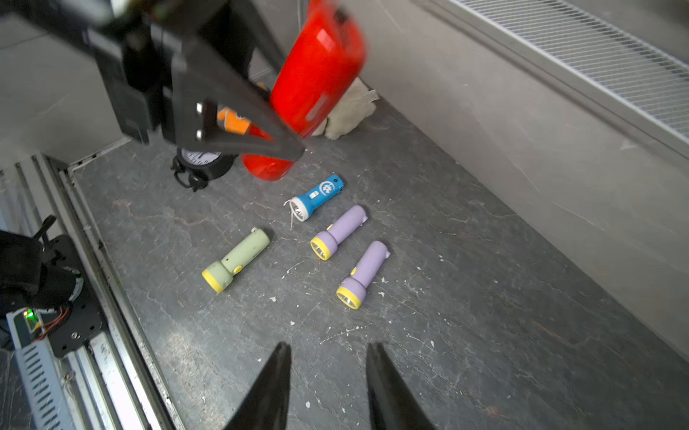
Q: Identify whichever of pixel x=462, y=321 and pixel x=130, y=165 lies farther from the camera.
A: pixel x=130, y=165
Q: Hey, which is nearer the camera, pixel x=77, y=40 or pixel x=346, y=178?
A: pixel x=77, y=40
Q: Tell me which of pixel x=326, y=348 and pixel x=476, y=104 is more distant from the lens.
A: pixel x=476, y=104
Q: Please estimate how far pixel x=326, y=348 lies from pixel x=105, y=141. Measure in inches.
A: 27
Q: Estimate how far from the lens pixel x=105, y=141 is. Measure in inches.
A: 23
